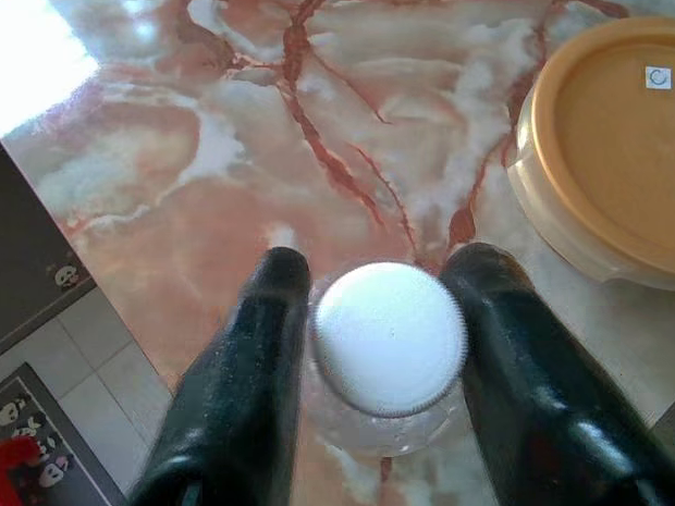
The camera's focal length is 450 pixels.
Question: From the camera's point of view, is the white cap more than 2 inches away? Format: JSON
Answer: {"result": true}

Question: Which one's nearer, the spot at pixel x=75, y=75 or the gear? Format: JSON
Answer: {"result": null}

